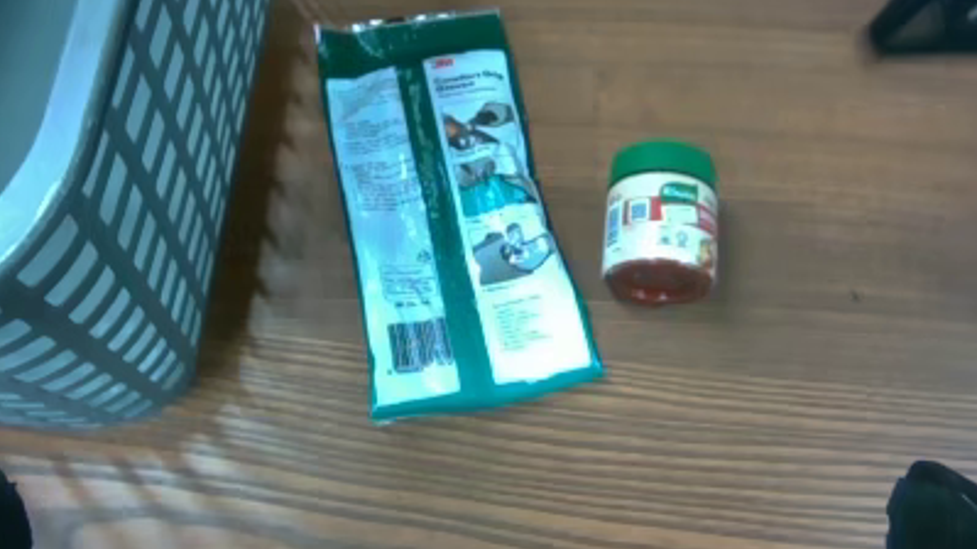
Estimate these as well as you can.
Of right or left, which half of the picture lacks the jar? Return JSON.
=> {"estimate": "left"}
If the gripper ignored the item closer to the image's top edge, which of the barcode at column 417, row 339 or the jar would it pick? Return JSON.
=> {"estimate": "the barcode"}
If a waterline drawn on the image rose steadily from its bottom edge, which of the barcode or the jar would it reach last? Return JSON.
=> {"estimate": "the jar"}
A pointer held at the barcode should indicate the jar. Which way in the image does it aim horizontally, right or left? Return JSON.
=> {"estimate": "right"}
